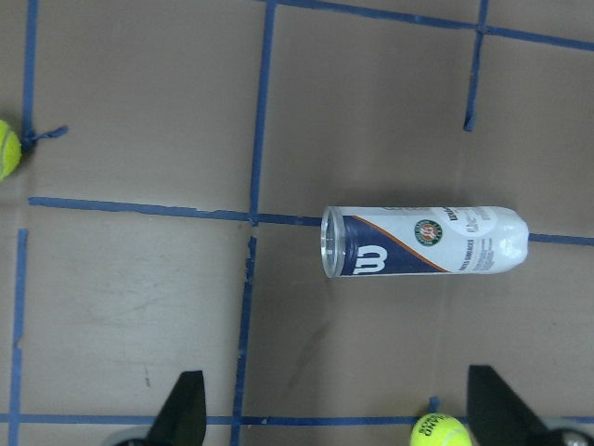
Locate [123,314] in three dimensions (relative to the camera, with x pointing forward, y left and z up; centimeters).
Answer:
(47.3, 19.5, -10.2)

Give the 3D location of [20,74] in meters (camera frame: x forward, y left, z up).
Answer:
(0.437, 0.287, 0.151)

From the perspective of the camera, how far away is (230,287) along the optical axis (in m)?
0.487

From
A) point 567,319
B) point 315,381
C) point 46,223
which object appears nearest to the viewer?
point 46,223

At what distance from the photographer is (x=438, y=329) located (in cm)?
52.7

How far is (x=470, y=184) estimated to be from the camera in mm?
515

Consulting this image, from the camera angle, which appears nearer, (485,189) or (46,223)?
(46,223)

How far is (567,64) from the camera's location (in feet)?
1.699

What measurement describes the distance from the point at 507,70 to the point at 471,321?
30.5 centimetres

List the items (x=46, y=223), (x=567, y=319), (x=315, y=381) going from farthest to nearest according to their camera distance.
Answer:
(x=567, y=319), (x=315, y=381), (x=46, y=223)

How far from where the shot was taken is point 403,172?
50.2cm

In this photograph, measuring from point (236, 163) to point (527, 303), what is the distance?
400mm

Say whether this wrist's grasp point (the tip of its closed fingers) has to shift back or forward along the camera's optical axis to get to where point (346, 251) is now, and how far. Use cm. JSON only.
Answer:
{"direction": "forward", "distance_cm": 26.4}

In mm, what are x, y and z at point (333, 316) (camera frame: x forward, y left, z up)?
(507, -38, -111)

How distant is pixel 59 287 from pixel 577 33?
0.667m

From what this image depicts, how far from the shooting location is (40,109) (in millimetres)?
443

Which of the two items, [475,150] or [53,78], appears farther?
[475,150]

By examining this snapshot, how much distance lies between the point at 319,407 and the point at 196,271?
0.220 metres

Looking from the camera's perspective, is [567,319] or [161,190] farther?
[567,319]

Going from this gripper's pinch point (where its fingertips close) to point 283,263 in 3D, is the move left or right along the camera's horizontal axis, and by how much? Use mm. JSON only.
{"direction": "left", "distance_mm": 32}

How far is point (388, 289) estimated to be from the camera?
0.513 metres

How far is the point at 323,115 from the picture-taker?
1.586 feet

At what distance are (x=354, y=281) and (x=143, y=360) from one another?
10.05 inches

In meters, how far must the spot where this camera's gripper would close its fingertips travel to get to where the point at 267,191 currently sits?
0.339

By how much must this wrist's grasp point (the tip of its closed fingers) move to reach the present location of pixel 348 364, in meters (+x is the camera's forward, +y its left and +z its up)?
(0.354, -0.045, -0.112)

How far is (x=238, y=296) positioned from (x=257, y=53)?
27.0cm

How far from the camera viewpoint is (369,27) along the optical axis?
48.1cm
